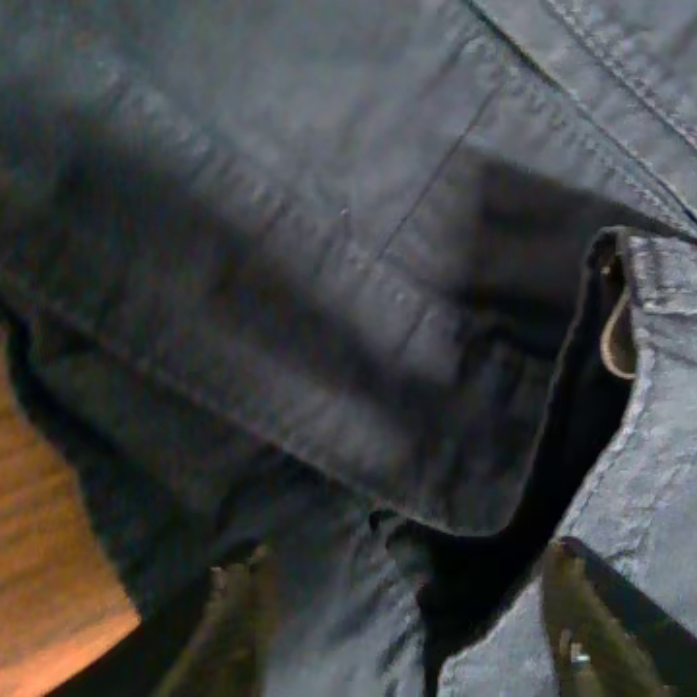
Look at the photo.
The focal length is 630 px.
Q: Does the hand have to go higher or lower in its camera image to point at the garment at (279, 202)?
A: up
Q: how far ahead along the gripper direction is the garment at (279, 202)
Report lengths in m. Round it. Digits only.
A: 0.05
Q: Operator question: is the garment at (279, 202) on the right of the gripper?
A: no
